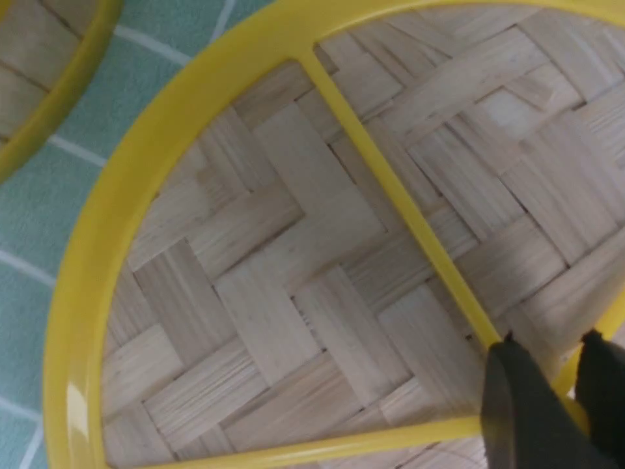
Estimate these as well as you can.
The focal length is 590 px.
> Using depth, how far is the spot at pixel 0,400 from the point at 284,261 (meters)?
~0.122 metres
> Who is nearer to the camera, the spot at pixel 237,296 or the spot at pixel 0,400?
the spot at pixel 237,296
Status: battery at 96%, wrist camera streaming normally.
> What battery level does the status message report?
96%
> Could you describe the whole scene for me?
A yellow ring with thin spokes fills most of the view, with pale woven strips visible between the spokes. Part of another curved yellow rim shows at the upper left, and a green surface with light lines lies between the two. Dark gripper tips reach in at the lower right.
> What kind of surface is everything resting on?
A green surface with pale lines
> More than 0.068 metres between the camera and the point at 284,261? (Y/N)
Y
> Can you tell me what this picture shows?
A close-up of a round, yellow-rimmed object with yellow spokes over a woven, wood-coloured surface, with dark gripper tips at the lower right.
